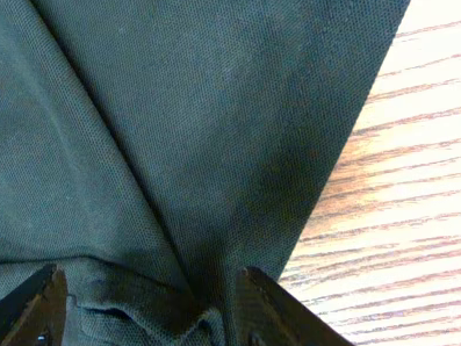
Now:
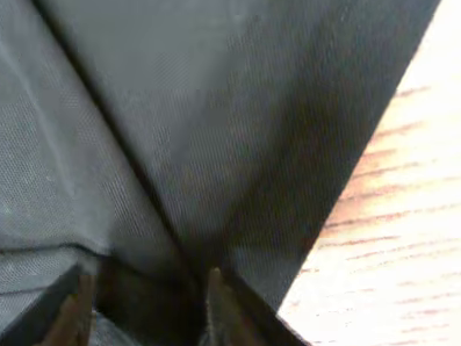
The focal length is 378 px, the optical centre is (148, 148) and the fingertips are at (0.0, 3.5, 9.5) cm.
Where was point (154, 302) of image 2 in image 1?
[155, 303]
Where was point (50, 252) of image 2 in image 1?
[66, 261]
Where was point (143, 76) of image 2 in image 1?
[149, 113]
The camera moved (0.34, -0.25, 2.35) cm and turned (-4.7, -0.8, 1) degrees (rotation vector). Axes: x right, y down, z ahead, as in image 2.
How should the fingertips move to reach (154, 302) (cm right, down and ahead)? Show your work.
Same point in image 1: (155, 303)
Lens distortion: small
Without the rotation = (155, 303) rotated by (4.7, 0.8, -1) degrees = (162, 268)
Shift in y = 268 − 302 = -34 px
Pixels from centre = 268 − 148 = 120 px
Depth = (focal length × move down − pixels from centre × move ahead) / shift = (378 × (-0.25) − 120 × 2.35) / (-34) = (-94.5 − 282) / (-34) = -376.5 / (-34) = 11.1 cm
Right of the camera = (x − centre x) × depth / focal length = (154 − 148) × 11.1 / 378 = 0.2 cm
Down from the camera = (y − centre y) × depth / focal length = (302 − 148) × 11.1 / 378 = 4.5 cm
Offset = (right, down, depth) − fingertips = (0.2, 4.5, 11.1) − (0.0, 3.5, 9.5) = (0.2, 1.0, 1.6) cm
Would the fingertips close on that exact spot? maybe
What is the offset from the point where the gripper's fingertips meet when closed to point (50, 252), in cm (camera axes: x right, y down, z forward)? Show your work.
Same point in image 1: (66, 261)
Lens distortion: small
Without the rotation = (66, 261) rotated by (4.7, 0.8, -1) degrees = (75, 229)
Shift in x = 75 − 50 = 25 px
Pixels from centre = 75 − 148 = -73 px
Depth = (focal length × move right − pixels from centre × move ahead) / shift = (378 × 0.34 − (-73) × 2.35) / 25 = (128.52 − (-171.55)) / 25 = 300.07 / 25 = 12.0 cm
Right of the camera = (x − centre x) × depth / focal length = (50 − 148) × 12.0 / 378 = -3.1 cm
Down from the camera = (y − centre y) × depth / focal length = (252 − 148) × 12.0 / 378 = 3.3 cm
Offset = (right, down, depth) − fingertips = (-3.1, 3.3, 12.0) − (0.0, 3.5, 9.5) = (-3.1, -0.2, 2.5) cm
Would the fingertips close on that exact spot? no
